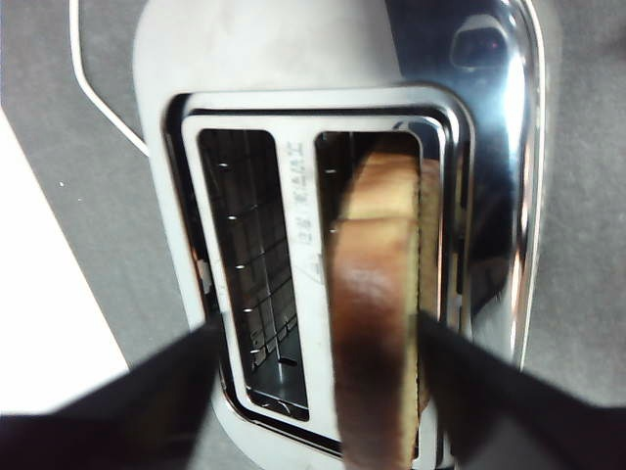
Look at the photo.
Would the bread at <373, 276> lead if the toaster at <266, 98> and the bread at <373, 276> got reeled in toward the camera together?
A: yes B: no
A: yes
For someone standing opposite the camera and facing it, is the bread at <373, 276> to their left or right of the toaster at <266, 98>?
A: right B: left
B: left
Suppose the robot spins its wrist half a turn around the camera's viewing axis. Would the bread at <373, 276> then appear right or left of the toaster at <266, 98>?
A: right B: left
B: left
